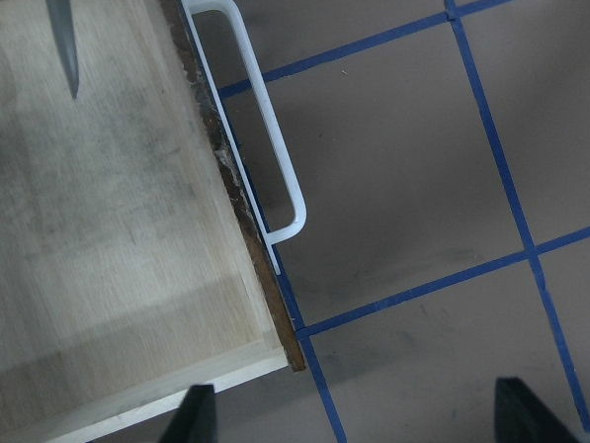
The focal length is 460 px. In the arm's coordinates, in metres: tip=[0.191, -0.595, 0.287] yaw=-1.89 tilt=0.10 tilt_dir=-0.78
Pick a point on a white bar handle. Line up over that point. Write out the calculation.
White bar handle: pixel (201, 2)
Spot straight below the gripper: (320, 279)
Error right in the image ≈ -0.078 m
Error up in the image ≈ 0.197 m
Image right, in the arm's axes = (cos(yaw), sin(yaw)) = (cos(-1.89), sin(-1.89)) = (-0.314, -0.949)
Image up, in the arm's axes = (-sin(yaw), cos(yaw)) = (0.949, -0.314)
Move = error right × image right + error up × image up = -0.078 × (-0.314, -0.949) + 0.197 × (0.949, -0.314) = (0.211, 0.012) m
Target = tip + move = (0.191, -0.595) + (0.211, 0.012) = (0.402, -0.583) m
Distance to move = √(0.211² + 0.012²) = 0.211 m
Lined up to begin with (within 0.02 m)? 0.211 ≥ 0.02, so no
